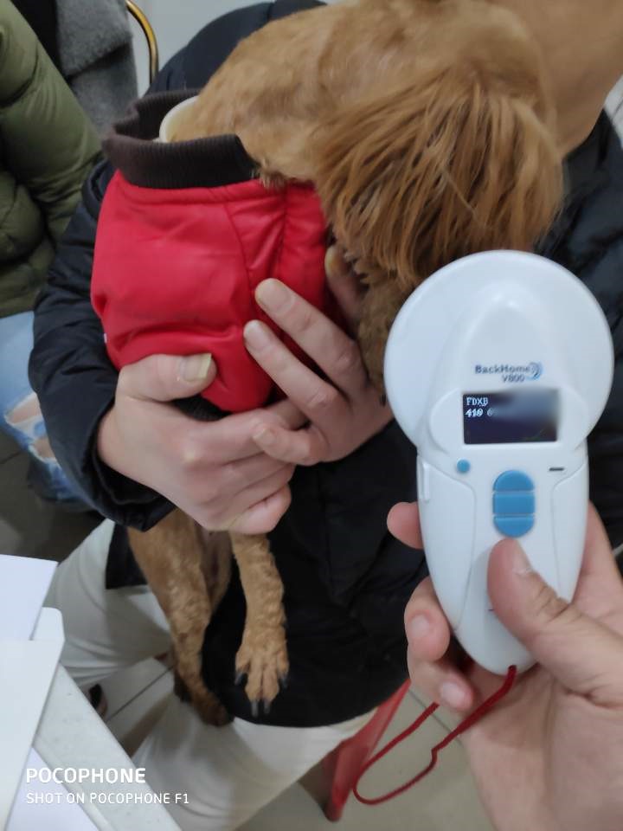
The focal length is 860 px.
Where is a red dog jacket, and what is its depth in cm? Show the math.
Pixel: (197, 251)
Edge pixels: (148, 98), (249, 407)
Apparent size = sqrt((249 - 148)^2 + (407 - 98)^2) = 325 px
True size: about 20.0 cm
Distance from the camera = focal length * true size / apparent size = 860 * 20.0 / 325 = 52.9 cm
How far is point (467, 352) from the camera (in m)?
0.463
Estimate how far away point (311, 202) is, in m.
0.525
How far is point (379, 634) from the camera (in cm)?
71.8
